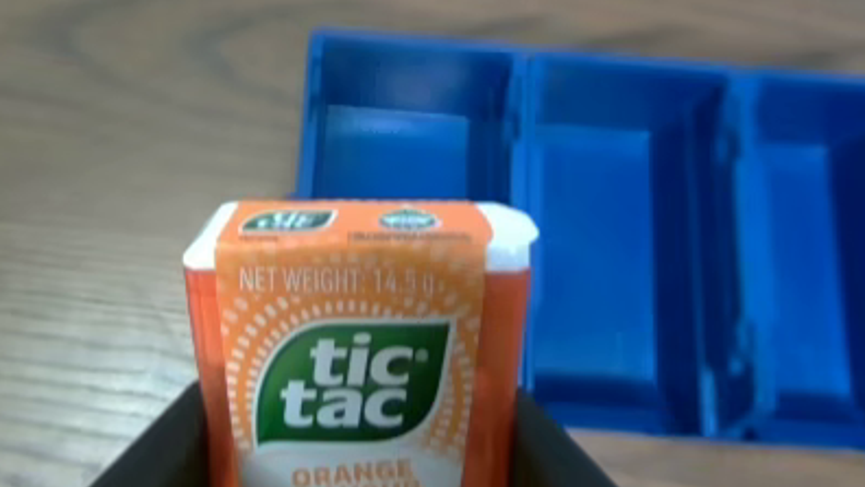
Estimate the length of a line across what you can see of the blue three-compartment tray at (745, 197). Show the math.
True span: about 17.2 cm
Edges: (635, 430), (668, 62)
Span in the image = sqrt((668 - 635)^2 + (430 - 62)^2) = 369 px
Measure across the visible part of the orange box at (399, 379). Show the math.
True span: about 3.1 cm
Edges: (202, 379), (516, 379)
Span in the image = 516 - 202 = 314 px
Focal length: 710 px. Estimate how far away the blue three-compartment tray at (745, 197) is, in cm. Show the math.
Distance from the camera = focal length * true span / span in the image = 710 * 17.2 / 369 = 33.1 cm
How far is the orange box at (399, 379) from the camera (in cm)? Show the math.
Distance from the camera = focal length * true span / span in the image = 710 * 3.1 / 314 = 7.0 cm
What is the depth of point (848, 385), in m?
0.36
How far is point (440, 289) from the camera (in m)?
0.07
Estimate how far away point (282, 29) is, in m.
0.41
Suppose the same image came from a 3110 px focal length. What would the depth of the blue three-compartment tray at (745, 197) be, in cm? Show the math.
Distance from the camera = focal length * true span / span in the image = 3110 * 17.2 / 369 = 145.0 cm
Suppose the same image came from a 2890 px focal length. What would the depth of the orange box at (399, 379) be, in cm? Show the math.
Distance from the camera = focal length * true span / span in the image = 2890 * 3.1 / 314 = 28.5 cm
